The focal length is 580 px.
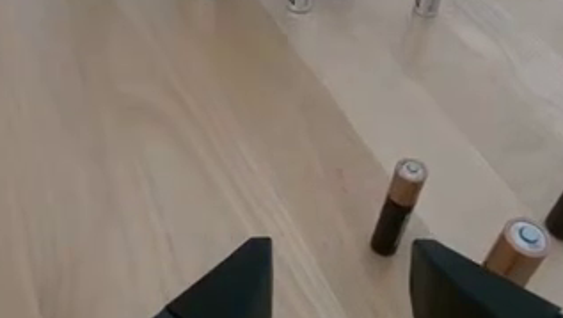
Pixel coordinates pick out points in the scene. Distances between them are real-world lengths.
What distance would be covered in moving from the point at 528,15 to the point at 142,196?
246 mm

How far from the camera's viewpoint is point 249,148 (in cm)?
23.9

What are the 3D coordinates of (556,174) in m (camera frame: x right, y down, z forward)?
(0.117, 0.007, 0.244)

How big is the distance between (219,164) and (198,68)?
0.202 feet

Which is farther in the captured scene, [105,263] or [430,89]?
[430,89]

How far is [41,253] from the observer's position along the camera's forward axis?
197mm

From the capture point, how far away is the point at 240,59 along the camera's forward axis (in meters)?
0.28

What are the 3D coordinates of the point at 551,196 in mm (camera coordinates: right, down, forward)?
(111, 15, 235)

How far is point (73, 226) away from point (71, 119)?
5.6 cm

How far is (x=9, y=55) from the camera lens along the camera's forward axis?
26.7 cm

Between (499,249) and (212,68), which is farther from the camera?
(212,68)

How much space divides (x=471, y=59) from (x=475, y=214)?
10.4 centimetres

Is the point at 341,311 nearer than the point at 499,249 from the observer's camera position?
No

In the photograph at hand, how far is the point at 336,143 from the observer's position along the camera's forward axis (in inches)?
9.68

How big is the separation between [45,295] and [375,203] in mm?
122

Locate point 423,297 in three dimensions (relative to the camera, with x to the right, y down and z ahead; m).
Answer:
(0.024, 0.023, 0.097)

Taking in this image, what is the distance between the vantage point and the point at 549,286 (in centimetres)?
20.4

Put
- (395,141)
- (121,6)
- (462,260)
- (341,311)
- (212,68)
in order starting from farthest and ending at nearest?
(121,6) → (212,68) → (395,141) → (341,311) → (462,260)

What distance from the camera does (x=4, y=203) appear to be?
0.21 meters

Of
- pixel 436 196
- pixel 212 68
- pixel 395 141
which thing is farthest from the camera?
pixel 212 68

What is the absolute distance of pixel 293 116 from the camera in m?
0.26

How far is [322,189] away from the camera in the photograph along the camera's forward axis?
8.93 inches

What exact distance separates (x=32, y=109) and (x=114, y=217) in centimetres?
7.0
